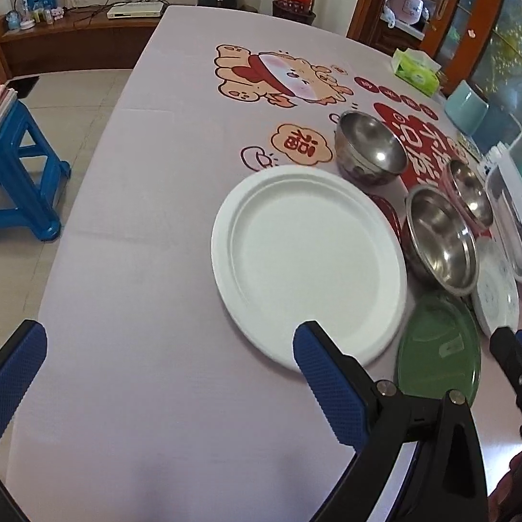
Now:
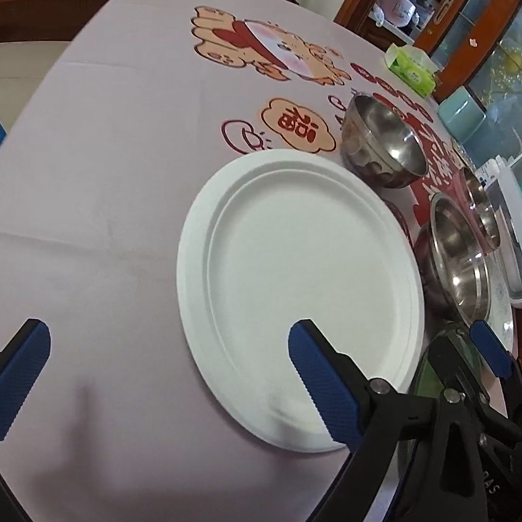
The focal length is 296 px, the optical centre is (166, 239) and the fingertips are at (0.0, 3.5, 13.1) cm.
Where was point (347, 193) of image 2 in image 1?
[338, 194]
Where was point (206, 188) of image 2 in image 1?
[226, 201]
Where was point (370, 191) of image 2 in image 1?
[356, 189]
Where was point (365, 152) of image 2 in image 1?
[350, 159]
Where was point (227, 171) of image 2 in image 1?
[241, 186]
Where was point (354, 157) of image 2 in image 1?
[344, 164]
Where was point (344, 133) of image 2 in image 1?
[336, 146]
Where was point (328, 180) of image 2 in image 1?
[321, 185]
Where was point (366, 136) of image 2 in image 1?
[348, 147]
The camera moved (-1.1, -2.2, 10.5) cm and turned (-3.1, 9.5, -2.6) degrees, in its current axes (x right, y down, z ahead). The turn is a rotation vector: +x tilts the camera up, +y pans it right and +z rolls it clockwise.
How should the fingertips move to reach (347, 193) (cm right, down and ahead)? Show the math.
Match in image 1: (338, 194)
Lens distortion: large, but it mostly cancels out here
Without the rotation = (338, 194) rotated by (3.1, -9.5, 2.6) degrees = (281, 188)
Parallax in x = 281 - 347 = -66 px
Pixels from centre = 281 - 166 = 115 px
Depth = (focal length * move right - pixels from centre * move ahead) / parallax = (296 * (-1.1) - 115 * 10.5) / (-66) = (-325.6 - 1207.5) / (-66) = -1533.1 / (-66) = 23.2 cm
Right of the camera: about 16.5 cm
Down from the camera: about -4.2 cm
From the fingertips = (right, down, depth) - fingertips = (16.5, -4.2, 23.2) - (0.0, 3.5, 13.1) = (16.5, -7.7, 10.1) cm
If I closed now, would that point be between the fingertips? no
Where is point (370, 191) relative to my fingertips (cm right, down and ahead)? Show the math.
Match in image 1: (356, 189)
Lens distortion: large, but it mostly cancels out here
Without the rotation = (356, 189) rotated by (3.1, -9.5, 2.6) degrees = (296, 184)
Parallax in x = 296 - 370 = -74 px
Pixels from centre = 296 - 166 = 130 px
Depth = (focal length * move right - pixels from centre * move ahead) / parallax = (296 * (-1.1) - 130 * 10.5) / (-74) = (-325.6 - 1365) / (-74) = -1690.6 / (-74) = 22.8 cm
Right of the camera: about 19.2 cm
Down from the camera: about -4.5 cm
From the fingertips = (right, down, depth) - fingertips = (19.2, -4.5, 22.8) - (0.0, 3.5, 13.1) = (19.2, -8.0, 9.7) cm
If I closed now, would that point be between the fingertips? no
